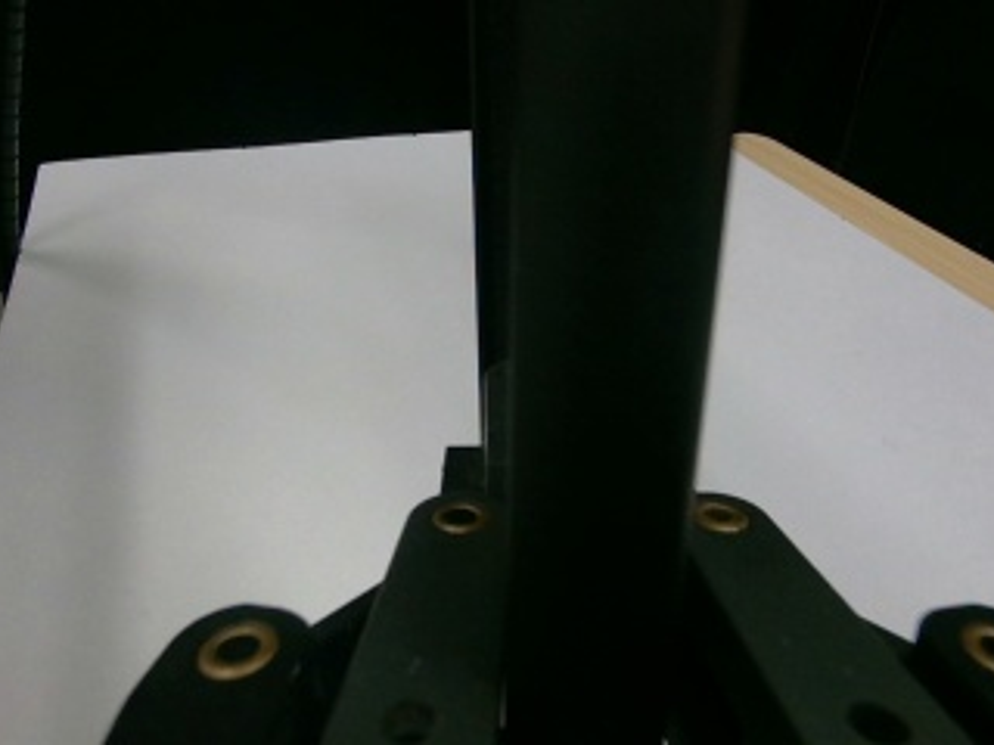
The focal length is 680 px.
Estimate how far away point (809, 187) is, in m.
0.539
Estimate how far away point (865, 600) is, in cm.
22.7
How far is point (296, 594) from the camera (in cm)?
21.5
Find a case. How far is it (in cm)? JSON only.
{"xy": [597, 231], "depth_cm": 4.7}
